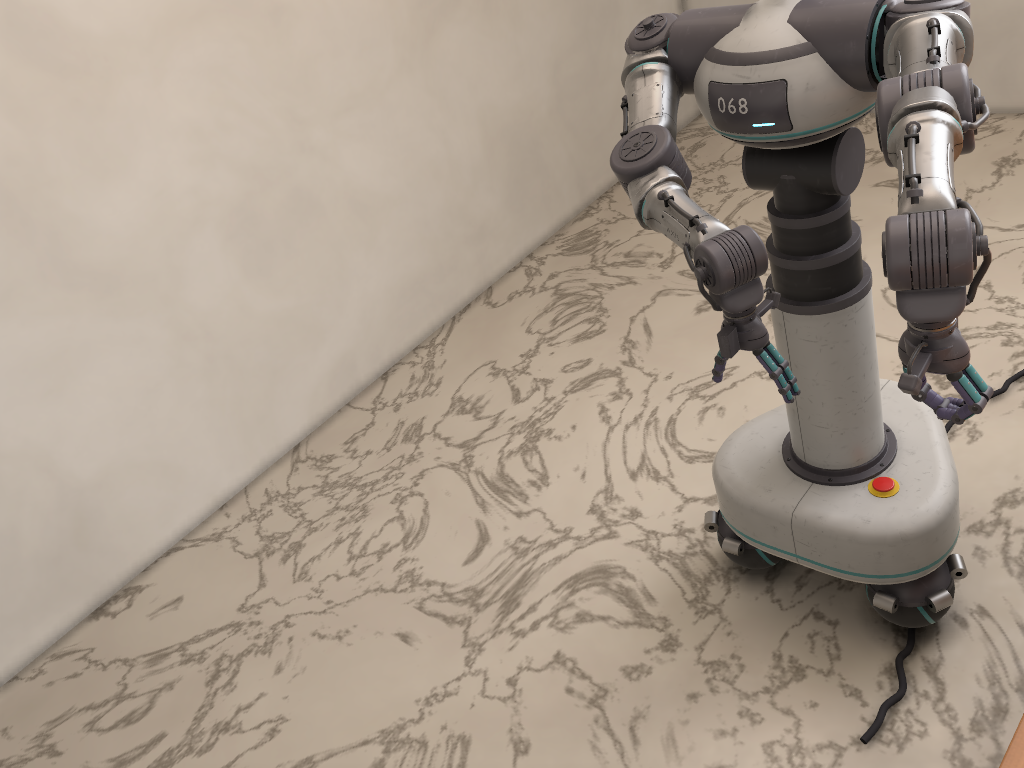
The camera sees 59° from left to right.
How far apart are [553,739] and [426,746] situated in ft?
0.781

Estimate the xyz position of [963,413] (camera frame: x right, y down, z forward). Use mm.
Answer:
(386, 25, 779)

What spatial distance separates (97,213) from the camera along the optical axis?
6.750 ft

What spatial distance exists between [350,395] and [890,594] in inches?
64.99

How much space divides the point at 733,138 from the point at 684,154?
228.7 cm

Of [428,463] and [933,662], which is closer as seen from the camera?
[933,662]

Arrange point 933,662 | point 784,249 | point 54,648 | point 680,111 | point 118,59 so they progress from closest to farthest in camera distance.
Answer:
point 784,249 → point 933,662 → point 118,59 → point 54,648 → point 680,111

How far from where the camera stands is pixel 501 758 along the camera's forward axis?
1577 mm

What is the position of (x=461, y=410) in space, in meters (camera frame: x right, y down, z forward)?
(-0.137, 0.072, 2.471)

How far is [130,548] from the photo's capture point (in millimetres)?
2277

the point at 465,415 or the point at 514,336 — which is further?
the point at 514,336

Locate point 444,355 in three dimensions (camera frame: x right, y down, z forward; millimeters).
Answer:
(-202, -86, 2733)

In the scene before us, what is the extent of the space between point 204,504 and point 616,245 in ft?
4.919

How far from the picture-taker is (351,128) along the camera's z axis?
249.7cm

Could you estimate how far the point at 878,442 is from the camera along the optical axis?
4.905 feet

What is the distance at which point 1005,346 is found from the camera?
204.0cm

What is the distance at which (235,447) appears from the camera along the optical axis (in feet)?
7.990

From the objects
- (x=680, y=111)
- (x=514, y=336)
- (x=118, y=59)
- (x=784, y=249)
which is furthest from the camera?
(x=680, y=111)

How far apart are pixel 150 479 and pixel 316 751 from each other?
0.906m

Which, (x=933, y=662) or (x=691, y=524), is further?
(x=691, y=524)

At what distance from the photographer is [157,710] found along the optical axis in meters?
1.908

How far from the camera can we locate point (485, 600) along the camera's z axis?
6.184ft

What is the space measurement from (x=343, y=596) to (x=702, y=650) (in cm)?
81.3
